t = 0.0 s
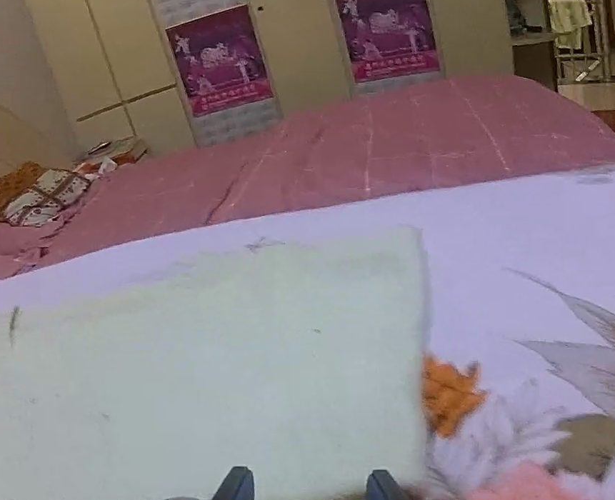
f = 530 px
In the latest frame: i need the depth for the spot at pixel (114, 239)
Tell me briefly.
It's 137.5cm away.
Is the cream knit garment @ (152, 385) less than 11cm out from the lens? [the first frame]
no
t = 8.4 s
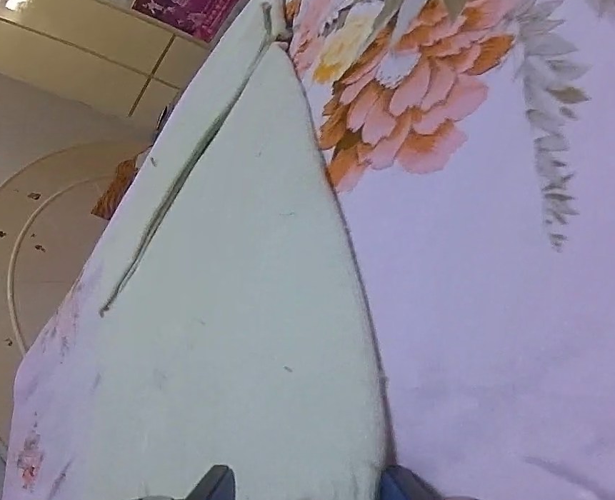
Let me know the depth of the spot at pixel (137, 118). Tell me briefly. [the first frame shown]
247.4cm from the camera.
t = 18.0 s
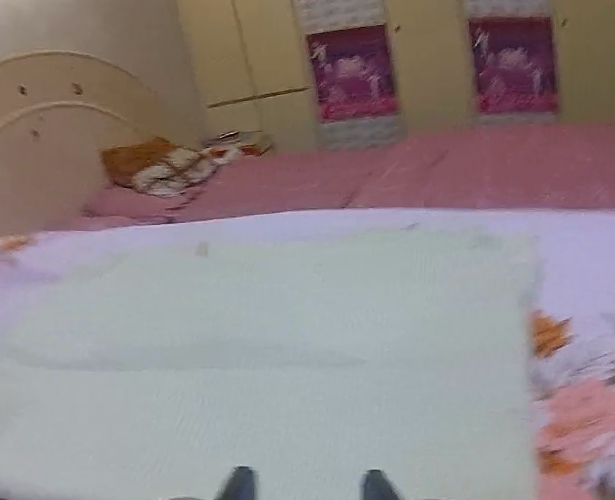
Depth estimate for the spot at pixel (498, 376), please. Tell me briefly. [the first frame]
It's 20.2cm away.
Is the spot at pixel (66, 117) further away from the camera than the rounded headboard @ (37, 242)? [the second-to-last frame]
yes
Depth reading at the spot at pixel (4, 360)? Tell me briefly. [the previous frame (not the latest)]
I'd say 146.3cm.
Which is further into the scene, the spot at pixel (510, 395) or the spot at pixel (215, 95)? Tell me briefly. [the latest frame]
Probably the spot at pixel (215, 95).
